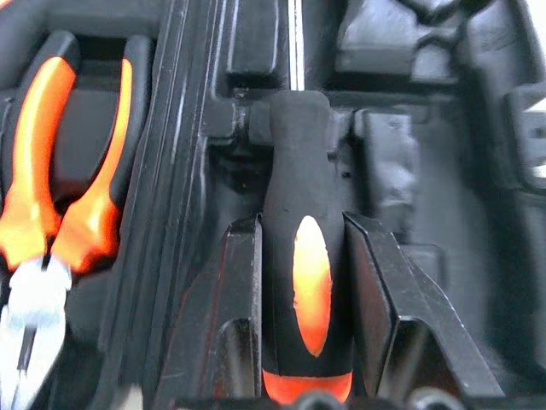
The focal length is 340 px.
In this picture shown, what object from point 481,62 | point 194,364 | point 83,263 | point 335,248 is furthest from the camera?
point 481,62

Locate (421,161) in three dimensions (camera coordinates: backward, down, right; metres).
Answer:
(-0.128, -0.017, 0.058)

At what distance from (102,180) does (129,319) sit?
0.047 m

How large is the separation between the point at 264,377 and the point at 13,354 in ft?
0.250

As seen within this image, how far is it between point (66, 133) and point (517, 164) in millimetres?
163

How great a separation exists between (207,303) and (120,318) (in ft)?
0.170

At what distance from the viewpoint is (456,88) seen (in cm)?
13.6

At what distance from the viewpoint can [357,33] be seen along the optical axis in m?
0.135

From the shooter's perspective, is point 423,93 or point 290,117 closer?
point 290,117

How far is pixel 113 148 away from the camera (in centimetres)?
11.7

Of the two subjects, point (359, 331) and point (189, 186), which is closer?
point (359, 331)

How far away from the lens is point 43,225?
4.23 inches

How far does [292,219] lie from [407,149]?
65mm

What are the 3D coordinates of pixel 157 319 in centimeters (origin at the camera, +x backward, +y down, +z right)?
(-10.0, 3.4, -3.4)

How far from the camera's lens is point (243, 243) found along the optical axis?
0.246ft

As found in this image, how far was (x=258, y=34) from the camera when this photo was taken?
0.446 feet

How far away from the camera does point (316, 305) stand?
0.244 ft

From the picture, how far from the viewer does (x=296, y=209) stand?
80 mm

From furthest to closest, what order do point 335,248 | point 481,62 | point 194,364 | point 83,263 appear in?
point 481,62, point 83,263, point 335,248, point 194,364

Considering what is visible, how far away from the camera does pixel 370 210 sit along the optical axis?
0.114 m

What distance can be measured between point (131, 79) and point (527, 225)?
149 millimetres

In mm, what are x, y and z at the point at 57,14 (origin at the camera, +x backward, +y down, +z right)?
(-132, -76, -84)

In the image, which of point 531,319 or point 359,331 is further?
point 531,319
